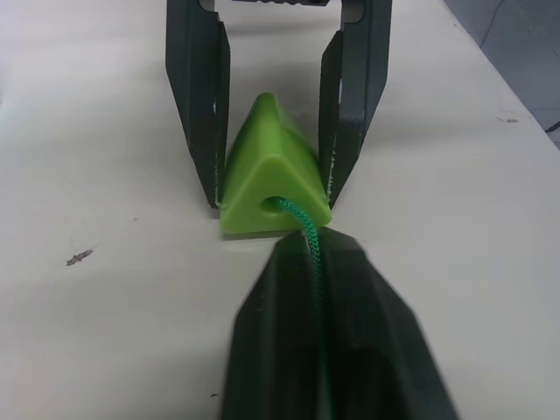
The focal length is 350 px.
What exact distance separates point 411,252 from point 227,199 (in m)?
0.06

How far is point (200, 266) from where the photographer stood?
0.10 metres

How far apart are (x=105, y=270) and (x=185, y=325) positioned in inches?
1.23

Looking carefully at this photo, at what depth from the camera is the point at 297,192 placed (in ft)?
0.30

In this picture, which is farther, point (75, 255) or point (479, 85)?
point (479, 85)

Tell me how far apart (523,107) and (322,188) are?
102 mm

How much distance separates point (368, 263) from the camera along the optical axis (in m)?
0.07

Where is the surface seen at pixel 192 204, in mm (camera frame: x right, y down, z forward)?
(-28, -2, 112)

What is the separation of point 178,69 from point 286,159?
4.0cm

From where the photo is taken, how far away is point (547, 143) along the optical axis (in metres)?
0.13

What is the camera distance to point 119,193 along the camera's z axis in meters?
0.11

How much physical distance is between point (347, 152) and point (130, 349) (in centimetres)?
7.9

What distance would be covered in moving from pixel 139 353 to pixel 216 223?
42mm

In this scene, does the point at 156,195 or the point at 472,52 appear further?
the point at 472,52

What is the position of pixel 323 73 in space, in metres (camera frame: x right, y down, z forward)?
(0.014, -0.042, 0.107)

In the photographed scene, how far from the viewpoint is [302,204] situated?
9.5 centimetres

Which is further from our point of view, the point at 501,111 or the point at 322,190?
the point at 501,111

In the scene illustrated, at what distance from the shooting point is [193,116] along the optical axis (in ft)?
0.31

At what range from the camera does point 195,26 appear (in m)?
0.10

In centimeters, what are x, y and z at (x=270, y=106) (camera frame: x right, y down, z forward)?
(-0.3, -3.2, 10.6)

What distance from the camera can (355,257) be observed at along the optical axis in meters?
0.07
